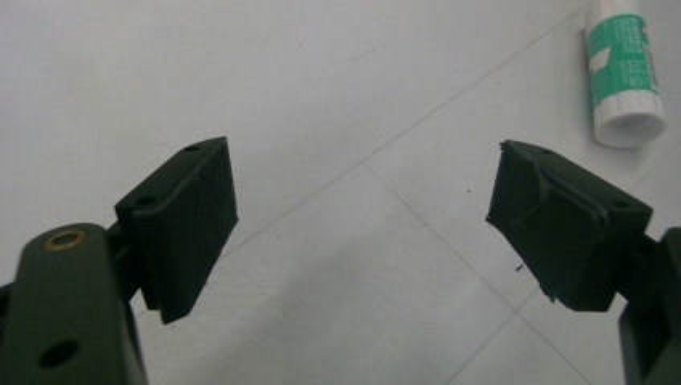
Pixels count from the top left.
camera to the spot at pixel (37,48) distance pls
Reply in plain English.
Somewhere near 218 millimeters.
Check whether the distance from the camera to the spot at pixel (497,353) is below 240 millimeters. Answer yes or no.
Yes
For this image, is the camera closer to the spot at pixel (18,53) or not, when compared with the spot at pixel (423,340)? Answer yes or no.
No
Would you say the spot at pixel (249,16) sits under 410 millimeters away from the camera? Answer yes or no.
Yes
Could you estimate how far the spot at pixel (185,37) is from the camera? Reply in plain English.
Looks like 221 millimeters.
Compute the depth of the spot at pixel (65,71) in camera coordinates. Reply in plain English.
Estimated at 207 millimeters.
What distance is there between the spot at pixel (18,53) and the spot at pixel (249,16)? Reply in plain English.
About 144 millimeters, straight-line.
